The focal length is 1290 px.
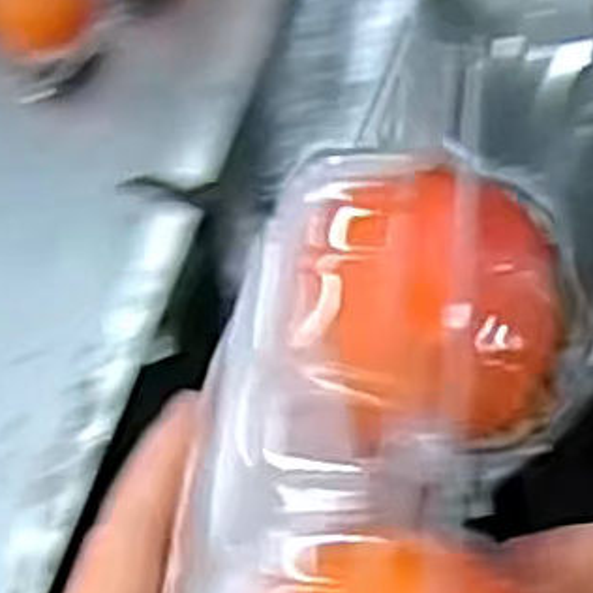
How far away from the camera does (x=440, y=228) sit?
18.7cm

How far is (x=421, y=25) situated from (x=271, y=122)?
0.097 metres

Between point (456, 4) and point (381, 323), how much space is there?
478 millimetres

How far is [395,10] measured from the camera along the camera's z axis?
2.036ft

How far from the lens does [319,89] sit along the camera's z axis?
1.964 feet

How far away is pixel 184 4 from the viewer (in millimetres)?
616

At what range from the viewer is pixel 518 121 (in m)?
0.624

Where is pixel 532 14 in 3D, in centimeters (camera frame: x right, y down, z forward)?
(11.6, -13.9, 63.0)

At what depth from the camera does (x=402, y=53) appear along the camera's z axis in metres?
0.615

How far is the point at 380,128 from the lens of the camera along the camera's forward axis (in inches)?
23.69

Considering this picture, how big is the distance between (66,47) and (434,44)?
17.5cm

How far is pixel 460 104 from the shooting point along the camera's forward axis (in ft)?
2.033

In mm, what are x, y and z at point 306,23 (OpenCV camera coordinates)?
(5, -128, 603)

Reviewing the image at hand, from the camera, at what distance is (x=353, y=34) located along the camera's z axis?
61.0 centimetres

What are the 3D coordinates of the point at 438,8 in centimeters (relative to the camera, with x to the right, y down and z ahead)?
(7.0, -14.2, 63.0)
